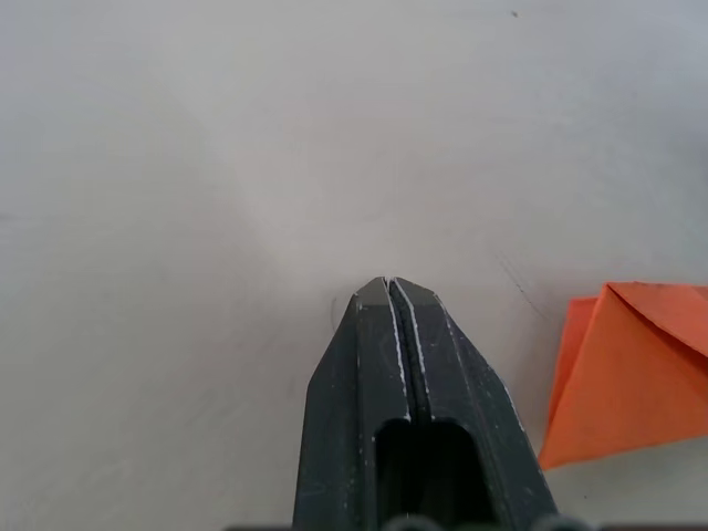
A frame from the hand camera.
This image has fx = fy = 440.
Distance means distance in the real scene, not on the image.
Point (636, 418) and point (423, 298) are 5.4 cm apart.
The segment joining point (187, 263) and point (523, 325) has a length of 8.6 cm.
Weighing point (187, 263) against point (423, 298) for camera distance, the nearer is point (423, 298).
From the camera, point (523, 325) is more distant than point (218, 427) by 2.1 cm.
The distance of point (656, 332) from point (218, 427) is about 9.9 cm.
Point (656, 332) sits 9.7 cm from the camera.
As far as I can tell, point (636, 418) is 8.9 cm from the camera.
